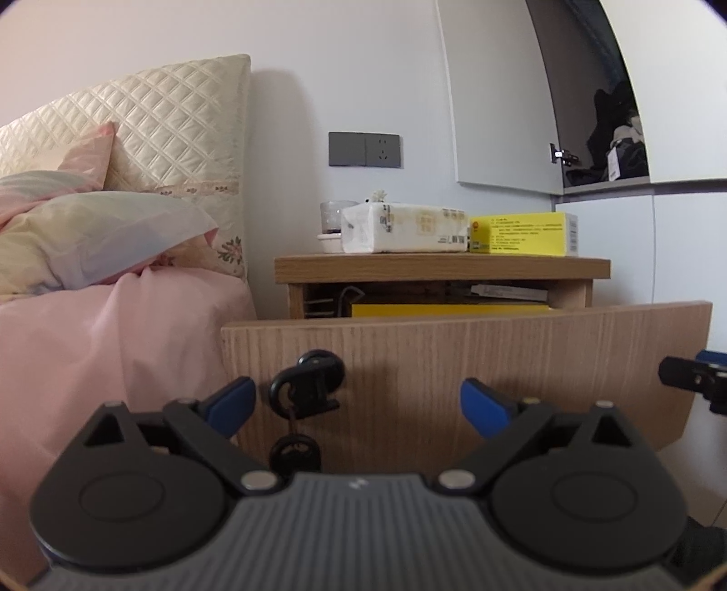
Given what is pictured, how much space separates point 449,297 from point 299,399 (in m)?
0.301

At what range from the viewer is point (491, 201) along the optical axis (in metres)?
0.816

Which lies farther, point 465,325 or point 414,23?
point 414,23

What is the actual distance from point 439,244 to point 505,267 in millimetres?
91

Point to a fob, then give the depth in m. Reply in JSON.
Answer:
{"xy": [309, 391], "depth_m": 0.140}

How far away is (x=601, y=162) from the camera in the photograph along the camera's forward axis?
755mm

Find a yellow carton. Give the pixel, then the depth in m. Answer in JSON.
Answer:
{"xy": [523, 233], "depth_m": 0.389}

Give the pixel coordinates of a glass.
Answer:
(334, 218)

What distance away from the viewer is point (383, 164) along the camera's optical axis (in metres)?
0.756

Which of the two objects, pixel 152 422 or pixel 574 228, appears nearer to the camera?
pixel 152 422

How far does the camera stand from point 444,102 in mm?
751

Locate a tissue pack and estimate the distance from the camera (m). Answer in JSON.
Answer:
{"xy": [405, 227], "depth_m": 0.366}

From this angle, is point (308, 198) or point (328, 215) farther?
point (308, 198)

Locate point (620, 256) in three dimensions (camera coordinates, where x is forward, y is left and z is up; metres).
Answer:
(0.615, -0.615, 0.109)

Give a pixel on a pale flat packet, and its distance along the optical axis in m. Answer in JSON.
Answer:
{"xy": [509, 292], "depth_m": 0.420}

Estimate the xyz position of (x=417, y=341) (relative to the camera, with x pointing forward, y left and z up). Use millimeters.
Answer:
(158, -27, -18)

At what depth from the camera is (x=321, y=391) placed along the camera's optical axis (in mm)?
142

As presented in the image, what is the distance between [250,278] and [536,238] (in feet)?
1.955

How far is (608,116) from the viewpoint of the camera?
28.93 inches

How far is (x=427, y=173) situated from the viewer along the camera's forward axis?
2.552ft

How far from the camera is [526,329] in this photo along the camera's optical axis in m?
0.161

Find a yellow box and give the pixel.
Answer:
(450, 310)

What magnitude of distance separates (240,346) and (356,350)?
54mm
